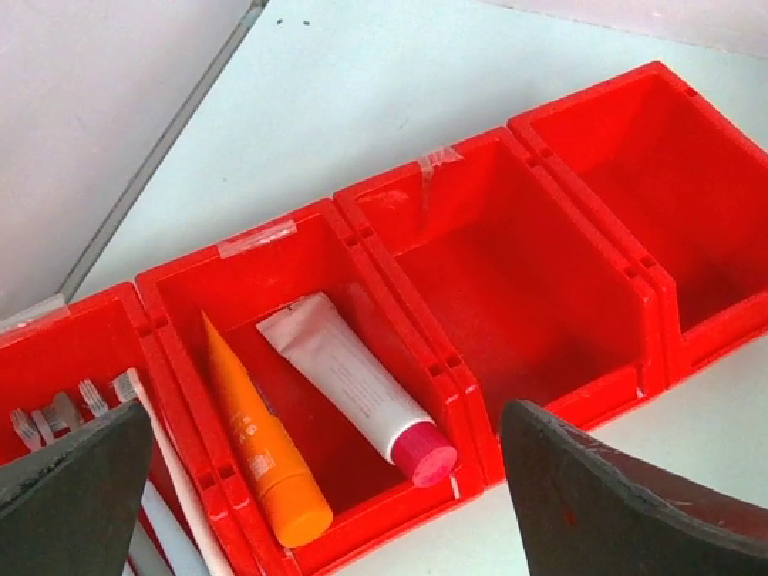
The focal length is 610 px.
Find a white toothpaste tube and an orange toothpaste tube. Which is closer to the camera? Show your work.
White toothpaste tube: pixel (349, 381), depth ~ 33.0 cm
Orange toothpaste tube: pixel (262, 448), depth ~ 29.8 cm
Compare the depths: 29.8 < 33.0
Closer: orange toothpaste tube
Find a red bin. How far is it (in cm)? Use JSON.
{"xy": [590, 242], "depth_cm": 33.4}
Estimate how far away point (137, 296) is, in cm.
32.6
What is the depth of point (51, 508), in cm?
9.9
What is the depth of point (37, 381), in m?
0.349
